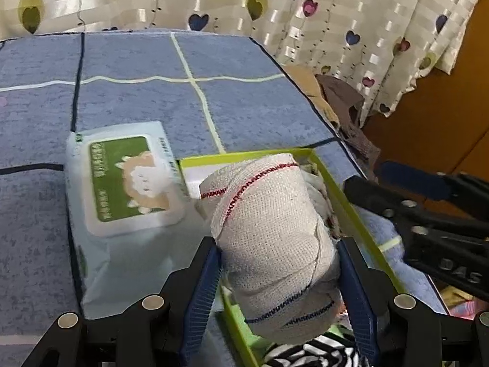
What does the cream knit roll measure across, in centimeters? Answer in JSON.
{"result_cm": 4.3}
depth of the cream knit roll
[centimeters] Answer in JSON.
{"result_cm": 9.9}
